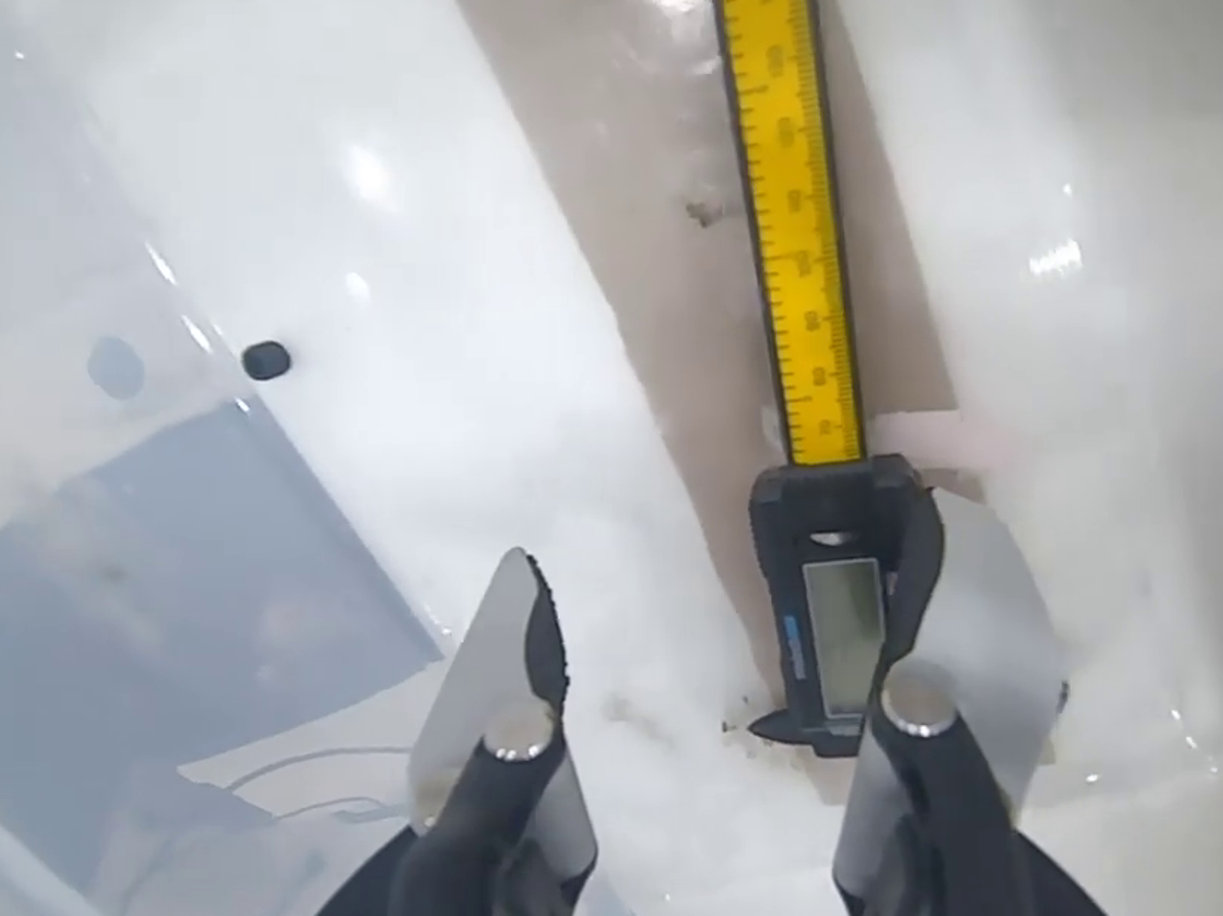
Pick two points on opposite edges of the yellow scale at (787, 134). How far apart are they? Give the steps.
Actual span ≈ 1.3 cm
Opposite edges: (741, 142), (826, 128)
Apparent span = √((826 − 741)² + (142 − 128)²) = 86 px
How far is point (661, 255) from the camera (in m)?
0.131
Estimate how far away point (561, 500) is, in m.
0.161
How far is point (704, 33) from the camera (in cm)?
11.3
